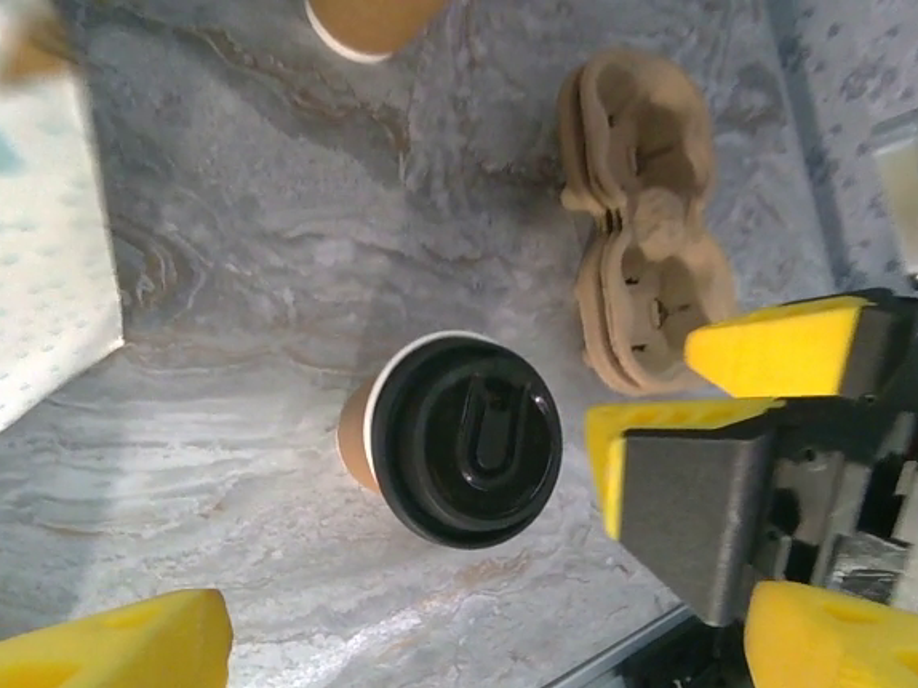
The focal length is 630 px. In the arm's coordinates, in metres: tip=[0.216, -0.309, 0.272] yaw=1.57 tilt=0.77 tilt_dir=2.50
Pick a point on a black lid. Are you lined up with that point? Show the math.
Black lid: at (466, 428)
Where the gripper would land, going straight down: (227, 518)
Offset right in the picture ≈ 0.073 m
Offset up in the picture ≈ 0.040 m
Picture right, in the arm's axes = (cos(yaw), sin(yaw)) = (cos(1.57), sin(1.57)) = (0.001, 1.000)
Picture up, in the arm's axes = (-sin(yaw), cos(yaw)) = (-1.000, 0.001)
Move = offset right * picture right + offset up * picture up = 0.073 * (0.001, 1.000) + 0.040 * (-1.000, 0.001) = (-0.040, 0.073) m
Target = tip + move = (0.216, -0.309) + (-0.040, 0.073) = (0.176, -0.236) m
Length of the move = sqrt((-0.040)^2 + 0.073^2) = 0.083 m
Lined up (within 0.02 m)? 0.083 >= 0.02, so no
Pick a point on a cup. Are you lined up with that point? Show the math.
Cup: at (363, 31)
Where the gripper would land, going straight down: (227, 518)
Offset right in the picture ≈ 0.048 m
Offset up in the picture ≈ 0.257 m
Picture right, in the arm's axes = (cos(yaw), sin(yaw)) = (cos(1.57), sin(1.57)) = (0.001, 1.000)
Picture up, in the arm's axes = (-sin(yaw), cos(yaw)) = (-1.000, 0.001)
Move = offset right * picture right + offset up * picture up = 0.048 * (0.001, 1.000) + 0.257 * (-1.000, 0.001) = (-0.257, 0.048) m
Target = tip + move = (0.216, -0.309) + (-0.257, 0.048) = (-0.041, -0.261) m
Length of the move = sqrt((-0.257)^2 + 0.048^2) = 0.261 m
Lined up (within 0.02 m)? 0.261 >= 0.02, so no
